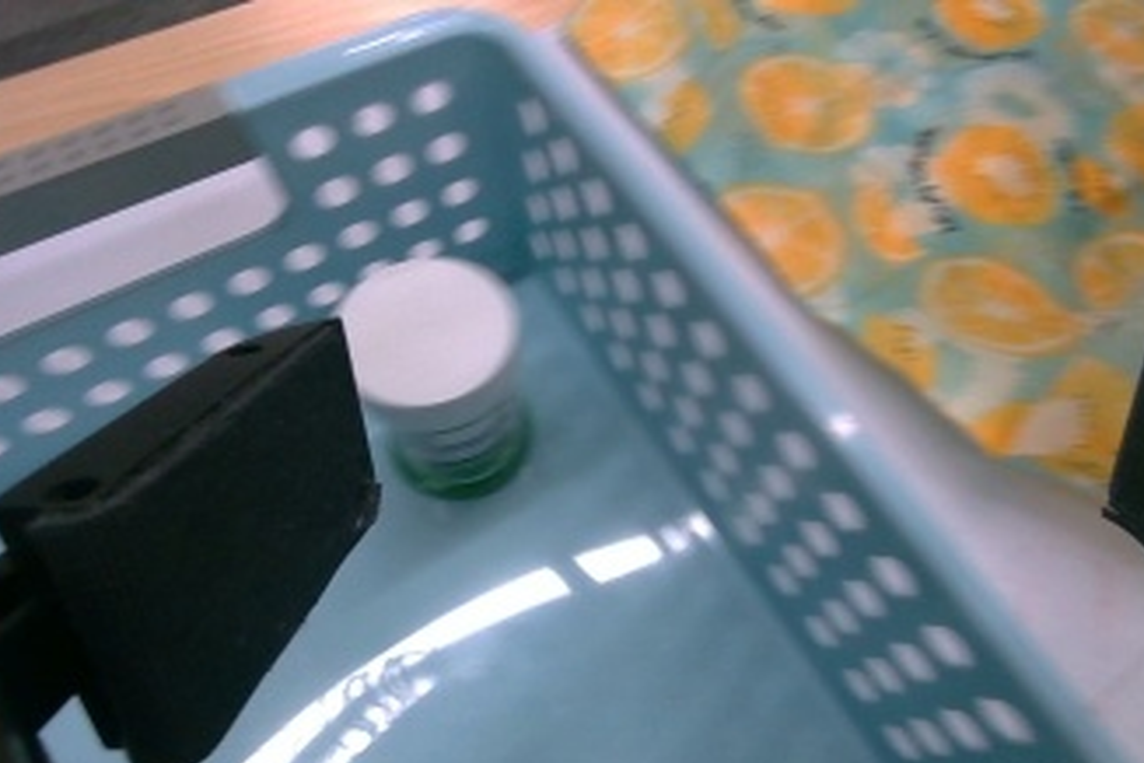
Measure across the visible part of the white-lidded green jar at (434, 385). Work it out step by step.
Physical size: about 6.1 cm
Edges: (425, 259), (442, 490)
Size in the image = sqrt((442 - 425)^2 + (490 - 259)^2) = 232 px
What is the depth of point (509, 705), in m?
0.19
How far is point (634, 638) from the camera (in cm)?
19.6
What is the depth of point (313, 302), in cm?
20.9
